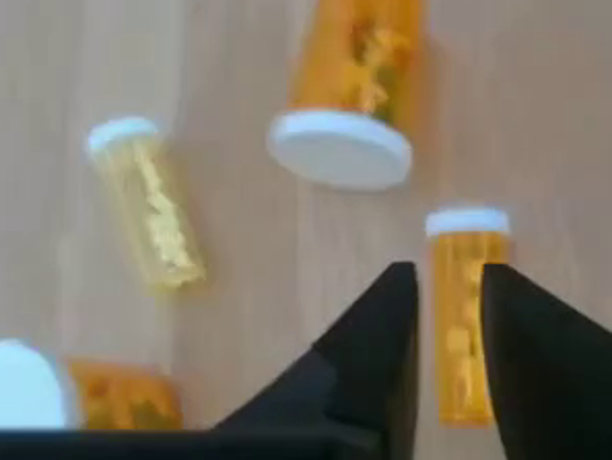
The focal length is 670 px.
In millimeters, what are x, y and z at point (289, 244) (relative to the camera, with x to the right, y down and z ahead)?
(-5, 5, 237)

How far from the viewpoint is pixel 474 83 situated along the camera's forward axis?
0.756ft

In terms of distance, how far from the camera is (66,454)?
1.51 inches

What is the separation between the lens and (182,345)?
239mm

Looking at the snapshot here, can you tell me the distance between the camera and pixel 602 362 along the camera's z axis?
0.225ft

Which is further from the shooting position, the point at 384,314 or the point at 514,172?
the point at 514,172

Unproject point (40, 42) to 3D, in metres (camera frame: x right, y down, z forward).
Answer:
(-0.113, -0.081, 0.296)

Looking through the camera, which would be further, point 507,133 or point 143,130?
point 143,130

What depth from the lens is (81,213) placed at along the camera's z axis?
26.6 cm

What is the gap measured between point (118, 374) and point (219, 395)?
1.36 inches

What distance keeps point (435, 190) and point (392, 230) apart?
0.020 metres

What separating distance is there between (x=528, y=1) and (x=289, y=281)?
133 millimetres

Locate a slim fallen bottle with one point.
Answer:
(466, 314)

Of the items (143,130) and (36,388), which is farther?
(143,130)

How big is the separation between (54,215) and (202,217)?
6.2cm

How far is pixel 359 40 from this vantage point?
21.9cm

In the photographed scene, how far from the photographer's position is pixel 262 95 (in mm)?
256

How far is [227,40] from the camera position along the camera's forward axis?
10.54 inches
